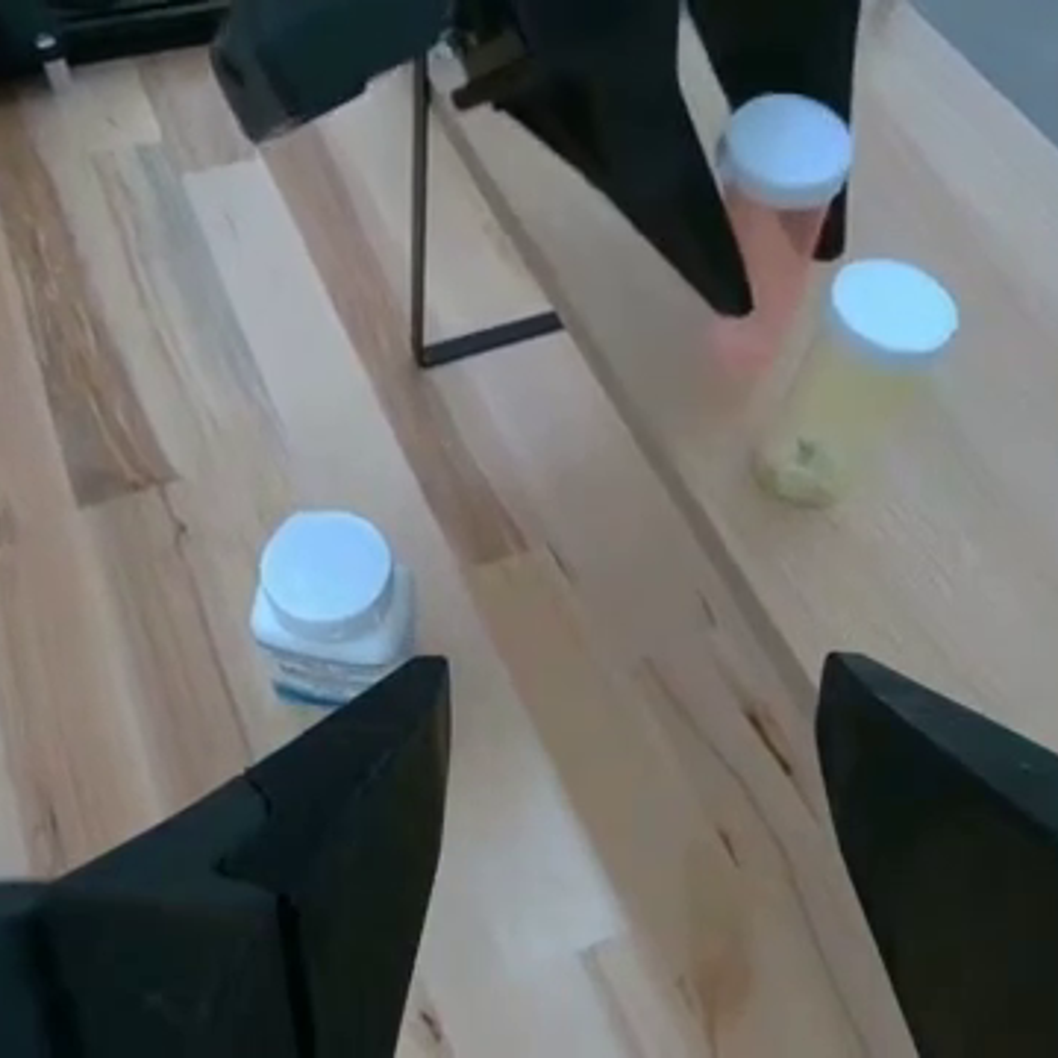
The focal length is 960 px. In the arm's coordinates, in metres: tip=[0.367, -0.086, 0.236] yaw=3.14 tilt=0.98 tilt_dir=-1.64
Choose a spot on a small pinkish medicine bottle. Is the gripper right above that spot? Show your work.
Small pinkish medicine bottle: pixel (783, 160)
Where the gripper would land: (522, 1035)
Offset right in the image ≈ 0.038 m
Offset up in the image ≈ 0.135 m
Image right, in the arm's axes = (cos(yaw), sin(yaw)) = (cos(3.14), sin(3.14)) = (-1.000, 0.002)
Image up, in the arm's axes = (-sin(yaw), cos(yaw)) = (-0.002, -1.000)
Move = offset right × image right + offset up × image up = 0.038 × (-1.000, 0.002) + 0.135 × (-0.002, -1.000) = (-0.038, -0.135) m
Goal = tip + move = (0.367, -0.086) + (-0.038, -0.135) = (0.329, -0.221) m
Length of the move = √((-0.038)² + (-0.135)²) = 0.140 m
Lined up (within 0.02 m)? 0.140 ≥ 0.02, so no
